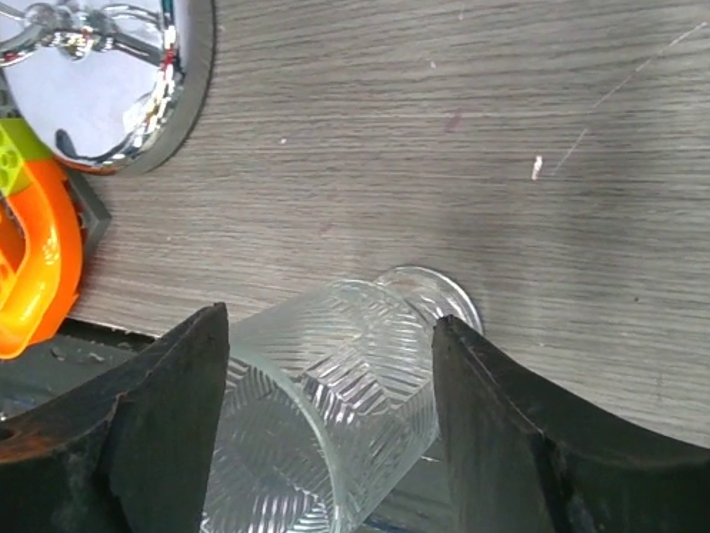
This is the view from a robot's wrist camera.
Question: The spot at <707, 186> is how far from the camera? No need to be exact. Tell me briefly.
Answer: Maybe 193 mm.

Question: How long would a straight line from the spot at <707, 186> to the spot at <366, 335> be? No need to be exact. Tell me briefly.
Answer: Close to 115 mm.

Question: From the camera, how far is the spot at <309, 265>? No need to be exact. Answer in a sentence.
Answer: I'd estimate 279 mm.

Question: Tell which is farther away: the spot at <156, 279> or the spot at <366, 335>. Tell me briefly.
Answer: The spot at <156, 279>.

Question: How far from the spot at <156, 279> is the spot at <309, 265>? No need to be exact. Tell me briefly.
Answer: Just about 105 mm.

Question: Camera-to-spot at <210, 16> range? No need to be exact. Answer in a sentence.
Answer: The camera is 274 mm from the spot at <210, 16>.

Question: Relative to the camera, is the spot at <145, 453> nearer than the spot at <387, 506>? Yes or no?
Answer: yes

